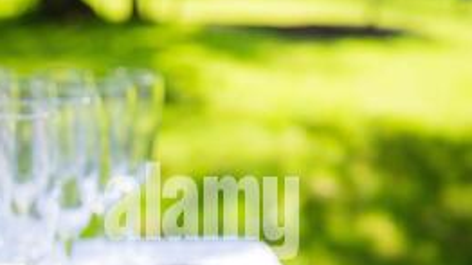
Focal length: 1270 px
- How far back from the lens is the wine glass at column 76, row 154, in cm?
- 122.3 cm
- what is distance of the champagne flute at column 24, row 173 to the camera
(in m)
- 1.215 m
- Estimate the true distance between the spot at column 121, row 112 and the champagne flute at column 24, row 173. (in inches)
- 5.3 in
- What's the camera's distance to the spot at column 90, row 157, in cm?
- 124.1 cm
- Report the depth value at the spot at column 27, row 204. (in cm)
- 124.1 cm
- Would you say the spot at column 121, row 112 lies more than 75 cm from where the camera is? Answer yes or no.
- Yes
